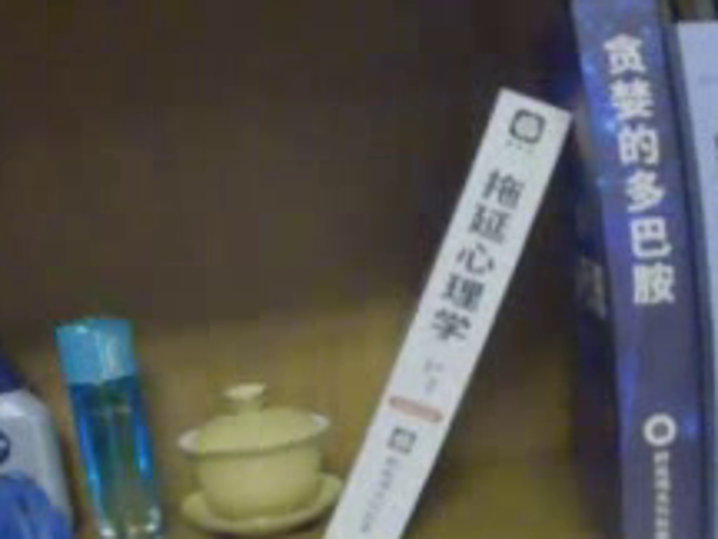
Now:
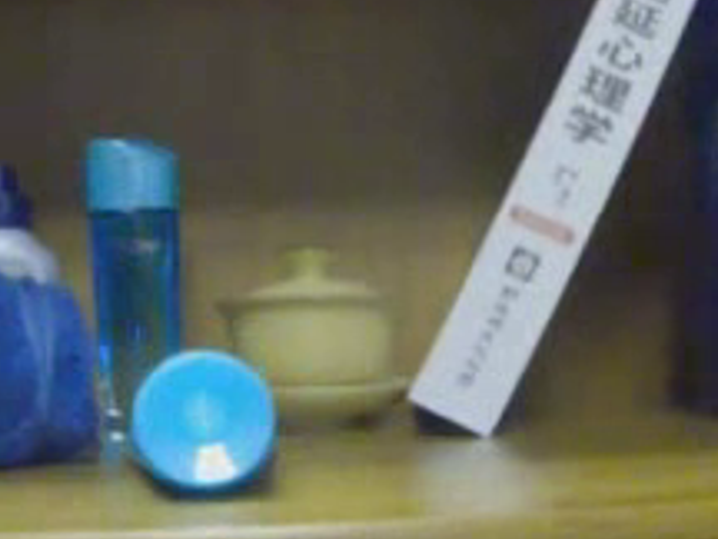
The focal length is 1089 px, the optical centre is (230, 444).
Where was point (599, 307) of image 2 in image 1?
[506, 382]
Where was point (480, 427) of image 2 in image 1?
out of view
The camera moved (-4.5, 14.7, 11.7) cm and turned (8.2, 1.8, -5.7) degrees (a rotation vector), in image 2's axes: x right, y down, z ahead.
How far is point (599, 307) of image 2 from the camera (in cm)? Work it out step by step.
Match in image 1: (506, 382)
Lens distortion: too large to triangulate
Estimated depth ≈ 53.8 cm
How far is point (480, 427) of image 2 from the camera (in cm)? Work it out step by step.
Match in image 1: out of view, so can't triangulate
Estimated depth ≈ 38.2 cm
